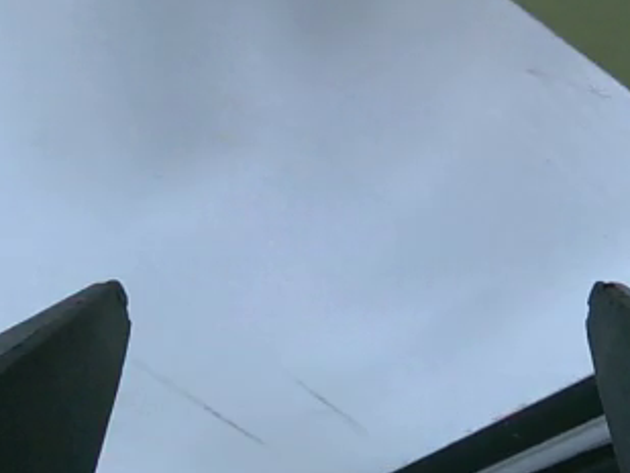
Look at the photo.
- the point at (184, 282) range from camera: 0.263 m
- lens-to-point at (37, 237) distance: 0.263 m
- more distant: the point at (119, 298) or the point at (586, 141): the point at (586, 141)
